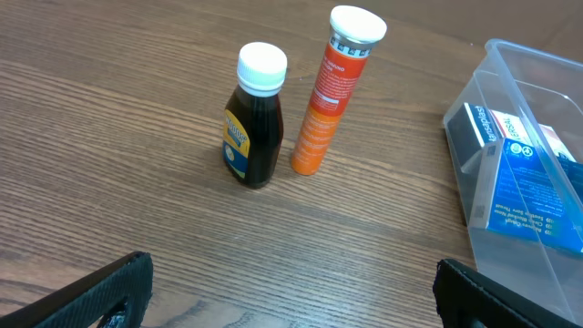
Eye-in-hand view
**How should I move, left or right, to get my gripper in line with the dark bottle?
Options: right | left**
left

**Does pointing the jaws straight at the white cap at [261, 66] require an upward or a downward shift in the gripper camera image?
Options: down | up**
up

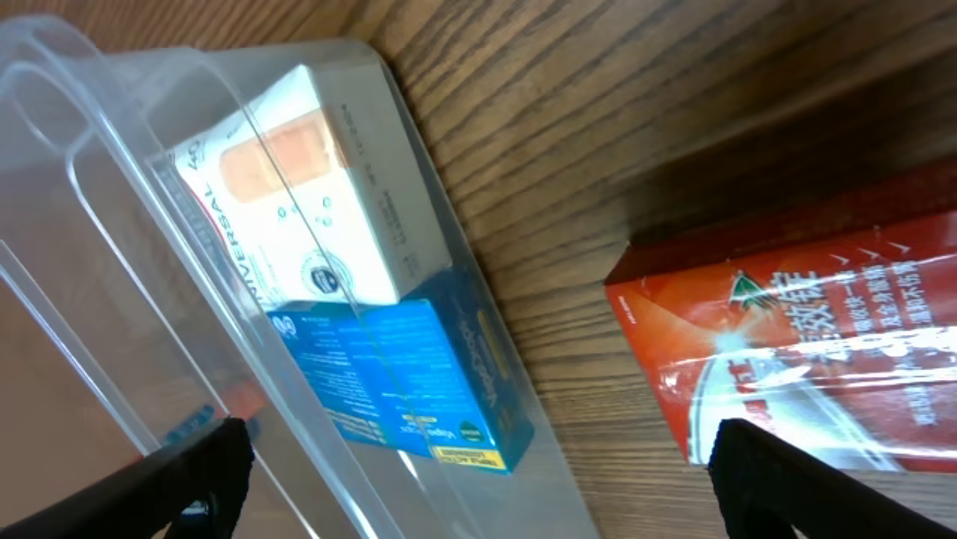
**How should I move, left or right, to get my gripper in line with the blue box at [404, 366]?
Options: left | right**
left

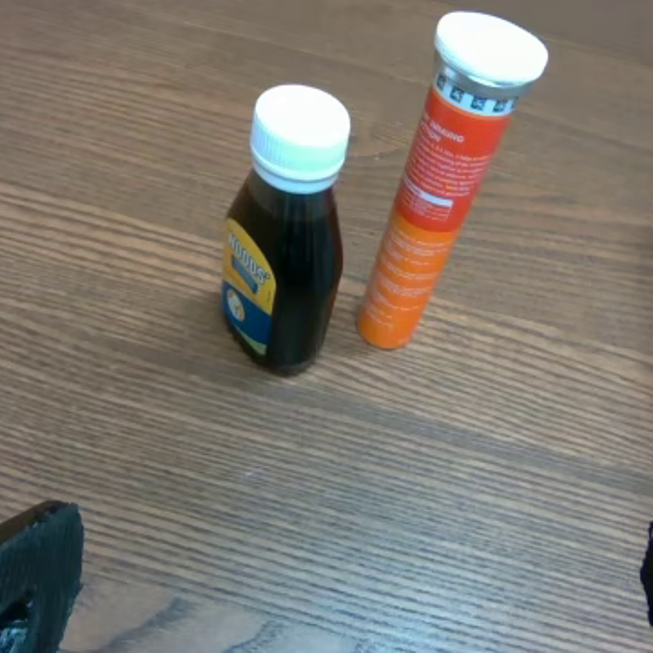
**How should I move, left or right, to get my gripper in line with the dark bottle?
Options: left | right**
left

